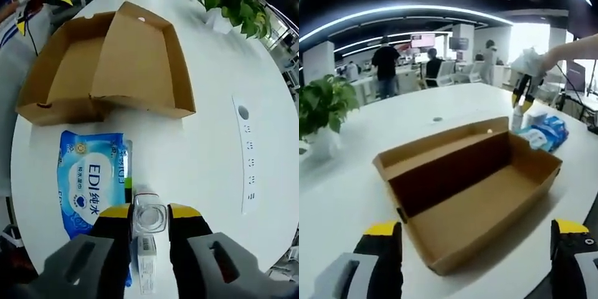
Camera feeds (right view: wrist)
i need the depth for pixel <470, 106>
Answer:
728 mm
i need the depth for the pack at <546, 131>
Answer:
434 mm
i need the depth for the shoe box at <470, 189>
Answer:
314 mm
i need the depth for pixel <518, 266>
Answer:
168 mm
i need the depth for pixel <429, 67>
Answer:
2492 mm
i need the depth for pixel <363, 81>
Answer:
2599 mm
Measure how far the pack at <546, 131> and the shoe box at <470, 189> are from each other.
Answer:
346 mm
